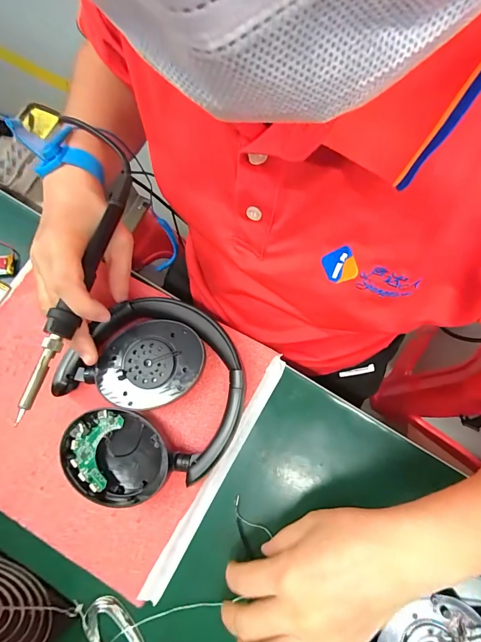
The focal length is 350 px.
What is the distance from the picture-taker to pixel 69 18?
4.943ft

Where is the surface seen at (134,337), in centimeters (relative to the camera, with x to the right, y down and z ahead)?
(-8.8, 1.6, 30.7)

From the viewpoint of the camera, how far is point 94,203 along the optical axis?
1.007 feet

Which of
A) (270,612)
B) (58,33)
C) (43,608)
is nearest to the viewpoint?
(270,612)

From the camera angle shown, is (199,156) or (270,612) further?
(199,156)

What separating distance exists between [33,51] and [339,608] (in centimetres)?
181.9

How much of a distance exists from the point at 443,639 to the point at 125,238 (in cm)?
39.5

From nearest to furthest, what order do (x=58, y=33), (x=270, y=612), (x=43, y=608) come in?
(x=270, y=612), (x=43, y=608), (x=58, y=33)

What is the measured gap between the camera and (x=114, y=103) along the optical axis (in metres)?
0.378

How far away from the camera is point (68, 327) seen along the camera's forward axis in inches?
10.66

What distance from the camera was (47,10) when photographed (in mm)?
1459

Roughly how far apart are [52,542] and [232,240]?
0.978 feet

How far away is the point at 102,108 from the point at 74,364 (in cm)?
25.3

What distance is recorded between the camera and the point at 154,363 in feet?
0.968

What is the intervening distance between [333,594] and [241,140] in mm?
279

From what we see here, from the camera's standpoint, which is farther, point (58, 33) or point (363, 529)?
point (58, 33)

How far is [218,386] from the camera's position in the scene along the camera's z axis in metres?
0.312

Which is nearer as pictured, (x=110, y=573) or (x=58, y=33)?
(x=110, y=573)

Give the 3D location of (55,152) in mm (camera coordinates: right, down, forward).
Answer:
(-154, -140, 322)

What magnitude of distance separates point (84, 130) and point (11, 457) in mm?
300

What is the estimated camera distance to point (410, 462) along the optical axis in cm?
27.9

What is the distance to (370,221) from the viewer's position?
8.66 inches

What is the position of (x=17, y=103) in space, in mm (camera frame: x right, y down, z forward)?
(-717, -699, 1268)
